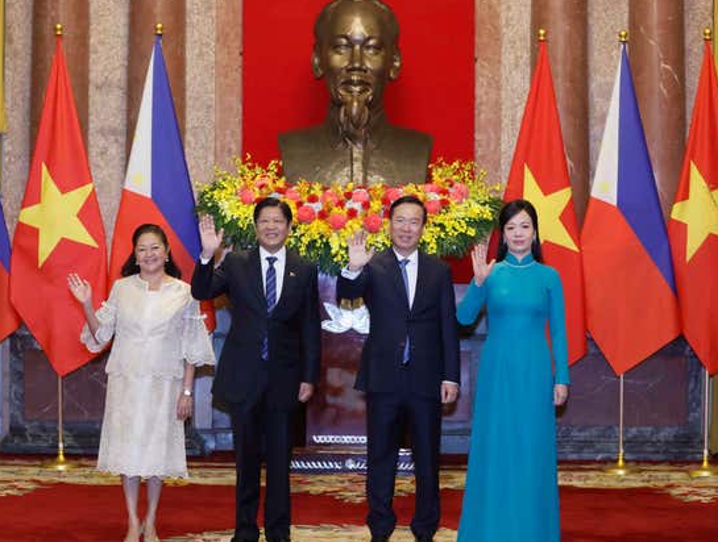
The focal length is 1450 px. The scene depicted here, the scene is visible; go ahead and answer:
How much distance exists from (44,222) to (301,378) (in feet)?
13.6

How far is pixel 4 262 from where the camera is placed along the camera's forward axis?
10.3 meters

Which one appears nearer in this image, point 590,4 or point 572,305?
point 572,305

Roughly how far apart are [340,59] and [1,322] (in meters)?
3.08

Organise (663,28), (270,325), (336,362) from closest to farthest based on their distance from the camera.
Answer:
(270,325)
(336,362)
(663,28)

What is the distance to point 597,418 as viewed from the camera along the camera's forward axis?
35.9 feet

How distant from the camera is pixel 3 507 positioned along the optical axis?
7.95 m

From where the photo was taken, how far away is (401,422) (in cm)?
654

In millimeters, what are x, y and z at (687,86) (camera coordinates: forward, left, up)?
(12010, -2710, 1529)

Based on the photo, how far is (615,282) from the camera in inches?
399

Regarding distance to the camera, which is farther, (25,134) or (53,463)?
(25,134)

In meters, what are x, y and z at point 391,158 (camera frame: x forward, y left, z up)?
(10.67, -0.24, 0.83)

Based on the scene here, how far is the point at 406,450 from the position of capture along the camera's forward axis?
32.1ft

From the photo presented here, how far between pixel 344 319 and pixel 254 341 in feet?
11.3

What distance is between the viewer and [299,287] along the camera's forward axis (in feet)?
21.4

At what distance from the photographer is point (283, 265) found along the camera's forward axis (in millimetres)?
6585

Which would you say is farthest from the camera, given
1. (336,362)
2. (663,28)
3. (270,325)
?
(663,28)

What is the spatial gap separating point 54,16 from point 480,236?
408 cm

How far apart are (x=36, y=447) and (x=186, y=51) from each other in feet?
11.5

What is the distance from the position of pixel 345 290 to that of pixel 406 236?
37cm

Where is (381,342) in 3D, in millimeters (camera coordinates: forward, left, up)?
(6494, -100, -321)

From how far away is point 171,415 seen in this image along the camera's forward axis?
21.9 feet

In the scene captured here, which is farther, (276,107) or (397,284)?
(276,107)
